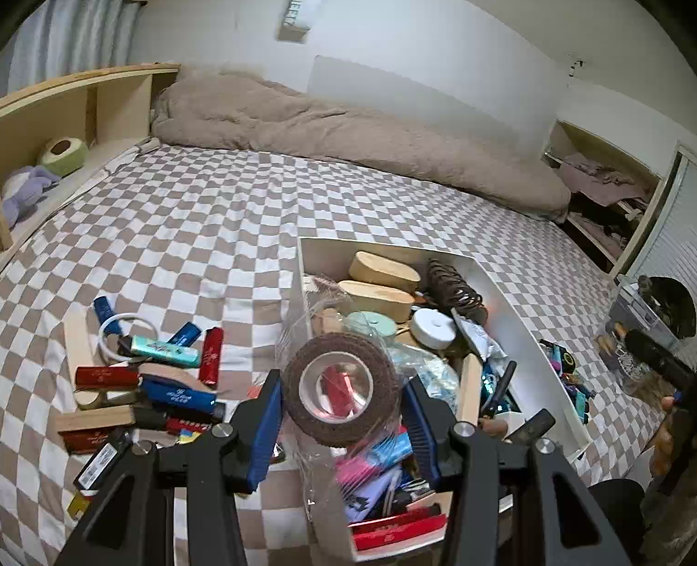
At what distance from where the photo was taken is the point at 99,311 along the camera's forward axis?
10.00 inches

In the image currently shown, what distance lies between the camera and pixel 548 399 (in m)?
0.241

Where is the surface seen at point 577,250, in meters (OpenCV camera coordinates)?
(1.132, -0.188, 1.057)

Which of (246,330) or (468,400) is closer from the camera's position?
(468,400)

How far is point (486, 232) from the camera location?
817 mm

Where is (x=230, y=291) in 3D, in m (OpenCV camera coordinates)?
(-0.166, 0.010, 0.374)

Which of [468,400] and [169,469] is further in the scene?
[468,400]

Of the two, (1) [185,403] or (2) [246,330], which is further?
(2) [246,330]

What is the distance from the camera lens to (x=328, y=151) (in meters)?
0.926

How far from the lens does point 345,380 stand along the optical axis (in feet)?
0.353

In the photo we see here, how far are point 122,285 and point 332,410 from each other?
1.235 feet

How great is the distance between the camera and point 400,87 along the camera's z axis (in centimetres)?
106.1

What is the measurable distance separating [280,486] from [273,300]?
245mm

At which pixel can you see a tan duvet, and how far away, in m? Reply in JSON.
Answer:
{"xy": [343, 122], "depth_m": 0.942}

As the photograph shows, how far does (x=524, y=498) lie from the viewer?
50 millimetres

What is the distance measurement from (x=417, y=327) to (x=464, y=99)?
1.374m

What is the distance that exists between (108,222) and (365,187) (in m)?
0.669

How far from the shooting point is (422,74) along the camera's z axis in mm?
1022
